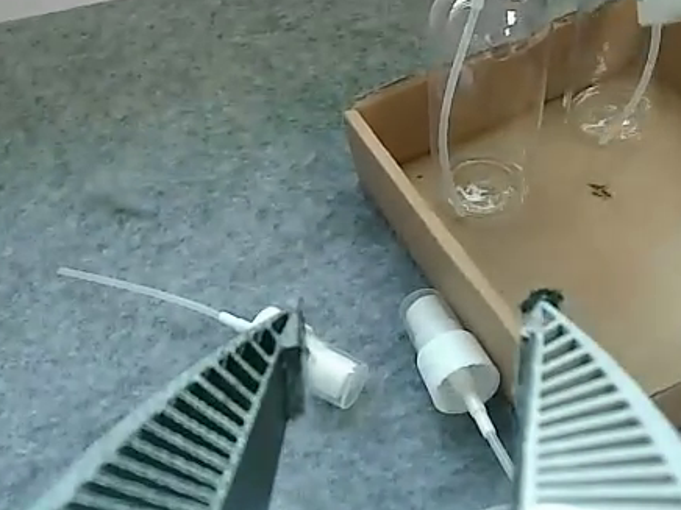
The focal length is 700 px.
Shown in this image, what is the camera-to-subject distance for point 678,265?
0.861 ft

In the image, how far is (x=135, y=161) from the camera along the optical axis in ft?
1.108

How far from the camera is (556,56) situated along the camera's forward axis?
30.6cm

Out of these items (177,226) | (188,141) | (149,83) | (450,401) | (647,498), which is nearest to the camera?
(647,498)

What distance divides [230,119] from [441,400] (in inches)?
7.36

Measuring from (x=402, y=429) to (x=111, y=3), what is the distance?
0.332 m

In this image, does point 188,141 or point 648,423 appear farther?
point 188,141

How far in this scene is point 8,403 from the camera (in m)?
0.264

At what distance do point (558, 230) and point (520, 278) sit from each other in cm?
2.8

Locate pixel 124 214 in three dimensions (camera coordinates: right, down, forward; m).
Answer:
(-0.098, -0.018, 0.316)

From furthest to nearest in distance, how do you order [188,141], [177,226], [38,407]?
[188,141], [177,226], [38,407]

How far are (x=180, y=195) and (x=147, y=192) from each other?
0.055ft

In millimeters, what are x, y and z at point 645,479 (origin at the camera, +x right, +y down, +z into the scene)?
(37, 27, 88)

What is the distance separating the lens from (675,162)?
292 millimetres

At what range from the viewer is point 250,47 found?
0.384 metres

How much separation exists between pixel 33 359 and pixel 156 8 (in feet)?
0.791

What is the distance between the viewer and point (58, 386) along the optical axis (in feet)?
0.872

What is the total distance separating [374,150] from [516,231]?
6.7cm

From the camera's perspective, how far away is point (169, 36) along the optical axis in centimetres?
40.0

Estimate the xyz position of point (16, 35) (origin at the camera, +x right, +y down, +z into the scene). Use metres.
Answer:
(-0.198, -0.135, 0.423)

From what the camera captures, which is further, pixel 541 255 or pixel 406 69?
pixel 406 69

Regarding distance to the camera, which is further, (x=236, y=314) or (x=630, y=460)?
(x=236, y=314)

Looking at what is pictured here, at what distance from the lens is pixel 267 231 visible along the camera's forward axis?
0.299 meters
